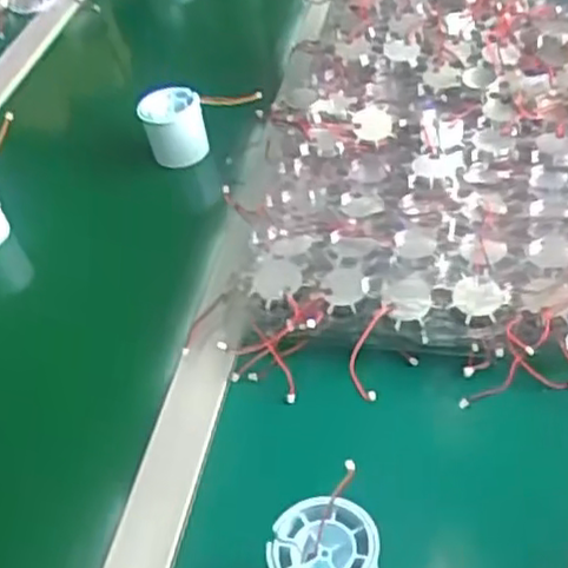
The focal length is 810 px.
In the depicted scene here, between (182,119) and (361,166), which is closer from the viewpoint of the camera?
(361,166)

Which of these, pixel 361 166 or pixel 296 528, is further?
pixel 361 166

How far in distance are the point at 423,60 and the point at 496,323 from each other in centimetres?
29.2

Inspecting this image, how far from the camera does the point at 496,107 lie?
63.5 cm

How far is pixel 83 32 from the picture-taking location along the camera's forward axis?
1084mm

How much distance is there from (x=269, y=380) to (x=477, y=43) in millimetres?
368

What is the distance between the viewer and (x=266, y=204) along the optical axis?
1.974ft

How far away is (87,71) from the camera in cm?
112.5

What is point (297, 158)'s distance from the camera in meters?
0.63

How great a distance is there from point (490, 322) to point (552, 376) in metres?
0.05

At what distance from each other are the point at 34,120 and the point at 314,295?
0.78 metres

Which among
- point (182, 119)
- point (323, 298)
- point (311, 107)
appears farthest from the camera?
point (182, 119)

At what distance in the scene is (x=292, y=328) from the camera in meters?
0.54

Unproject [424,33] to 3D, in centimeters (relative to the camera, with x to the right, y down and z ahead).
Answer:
(12.7, -22.5, 72.8)

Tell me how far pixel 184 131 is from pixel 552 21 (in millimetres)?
342

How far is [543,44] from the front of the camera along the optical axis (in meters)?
0.69

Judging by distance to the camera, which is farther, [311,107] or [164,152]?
[164,152]

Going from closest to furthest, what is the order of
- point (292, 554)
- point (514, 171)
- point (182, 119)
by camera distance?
point (292, 554)
point (514, 171)
point (182, 119)

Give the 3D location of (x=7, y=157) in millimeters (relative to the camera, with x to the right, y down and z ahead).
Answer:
(-396, -181, 1199)

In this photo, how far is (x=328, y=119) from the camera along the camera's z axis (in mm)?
643

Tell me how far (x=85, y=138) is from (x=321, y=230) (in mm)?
704

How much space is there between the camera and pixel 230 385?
54.9 cm

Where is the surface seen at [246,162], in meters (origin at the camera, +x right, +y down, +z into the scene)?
(-0.034, -0.114, 0.768)
